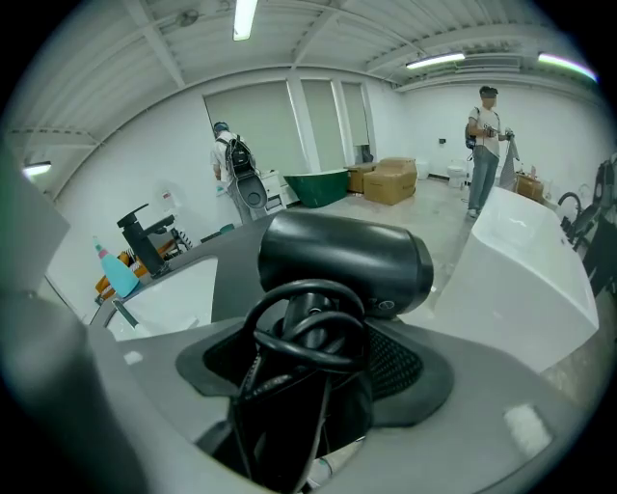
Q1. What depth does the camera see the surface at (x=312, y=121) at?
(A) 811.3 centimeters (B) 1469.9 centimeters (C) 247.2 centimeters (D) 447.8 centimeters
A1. C

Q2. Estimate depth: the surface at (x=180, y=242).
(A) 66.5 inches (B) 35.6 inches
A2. A

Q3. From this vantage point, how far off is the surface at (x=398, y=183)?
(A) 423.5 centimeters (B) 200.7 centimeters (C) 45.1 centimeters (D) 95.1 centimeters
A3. B

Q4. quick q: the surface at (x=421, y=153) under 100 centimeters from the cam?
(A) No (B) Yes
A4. A

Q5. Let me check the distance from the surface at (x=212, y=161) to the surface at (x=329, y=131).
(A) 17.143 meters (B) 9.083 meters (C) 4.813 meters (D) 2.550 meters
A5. D

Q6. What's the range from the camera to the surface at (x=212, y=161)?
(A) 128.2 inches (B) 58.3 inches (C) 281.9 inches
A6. B

